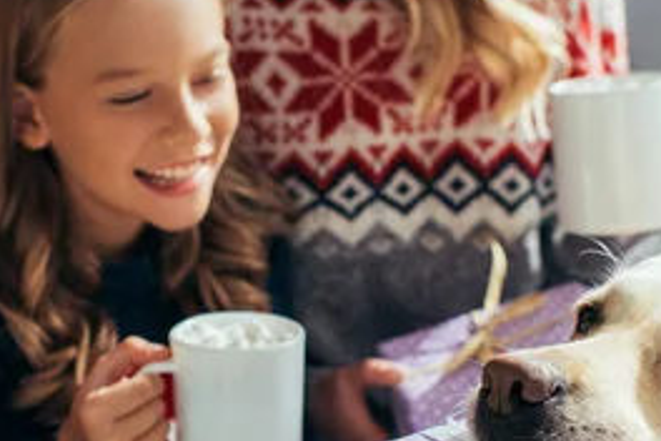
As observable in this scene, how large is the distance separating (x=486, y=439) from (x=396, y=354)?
515 millimetres

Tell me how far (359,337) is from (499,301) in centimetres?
16

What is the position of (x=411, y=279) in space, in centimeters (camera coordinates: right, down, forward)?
(9, 7, 161)

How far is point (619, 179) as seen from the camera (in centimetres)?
140

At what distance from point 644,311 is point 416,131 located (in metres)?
0.62

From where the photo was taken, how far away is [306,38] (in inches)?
63.4

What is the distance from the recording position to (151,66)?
54.2 inches

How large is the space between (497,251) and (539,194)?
0.69ft

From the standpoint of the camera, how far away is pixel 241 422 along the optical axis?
1.15m

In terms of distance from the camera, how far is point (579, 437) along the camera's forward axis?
0.89 meters

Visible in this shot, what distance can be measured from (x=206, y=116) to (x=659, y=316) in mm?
560

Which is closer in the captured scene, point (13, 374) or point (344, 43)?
point (13, 374)

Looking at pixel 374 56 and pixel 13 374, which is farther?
pixel 374 56

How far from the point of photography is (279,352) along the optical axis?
1.14 meters

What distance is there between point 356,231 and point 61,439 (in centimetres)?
47

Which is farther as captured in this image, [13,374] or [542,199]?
[542,199]

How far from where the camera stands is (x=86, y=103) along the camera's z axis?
139cm

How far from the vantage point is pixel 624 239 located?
5.32ft

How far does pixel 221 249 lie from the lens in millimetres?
1510

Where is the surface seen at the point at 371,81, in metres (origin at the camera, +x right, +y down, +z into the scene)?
(0.05, -0.16, 1.61)

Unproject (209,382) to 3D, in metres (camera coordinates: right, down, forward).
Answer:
(-0.10, 0.13, 1.14)
